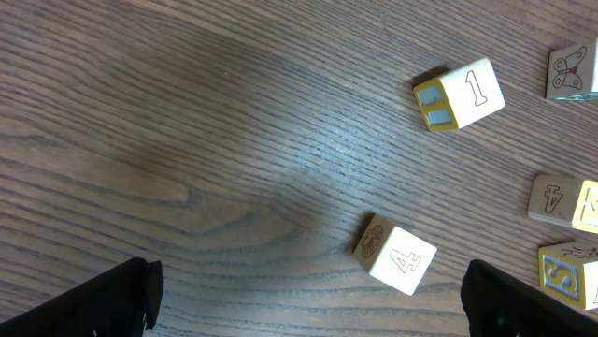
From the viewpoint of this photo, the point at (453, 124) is 165 millimeters away.
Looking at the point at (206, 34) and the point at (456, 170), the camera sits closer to the point at (206, 34).
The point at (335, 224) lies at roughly 188 millimeters from the camera.
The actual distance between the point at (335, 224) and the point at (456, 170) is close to 87 millimeters.
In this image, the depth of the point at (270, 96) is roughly 177 millimeters.
